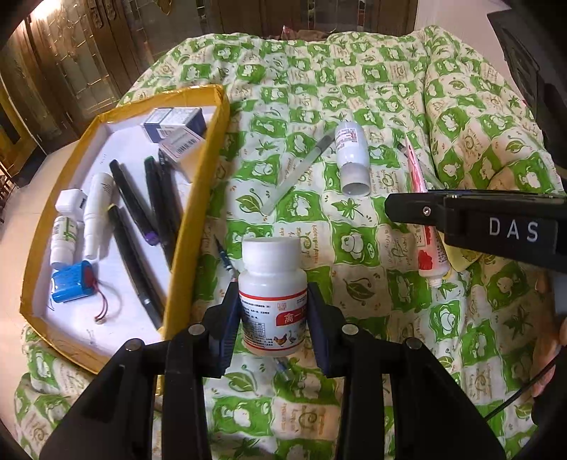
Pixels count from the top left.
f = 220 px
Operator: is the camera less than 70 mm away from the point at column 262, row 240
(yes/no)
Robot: no
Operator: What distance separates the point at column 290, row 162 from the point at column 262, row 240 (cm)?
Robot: It's about 12.6 cm.
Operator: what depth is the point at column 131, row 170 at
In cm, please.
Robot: I'd say 21.5 cm.
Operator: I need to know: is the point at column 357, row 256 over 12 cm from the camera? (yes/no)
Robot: yes
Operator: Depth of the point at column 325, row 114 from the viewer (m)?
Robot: 0.255 m.
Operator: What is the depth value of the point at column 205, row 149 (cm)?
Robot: Somewhere near 16.6 cm.
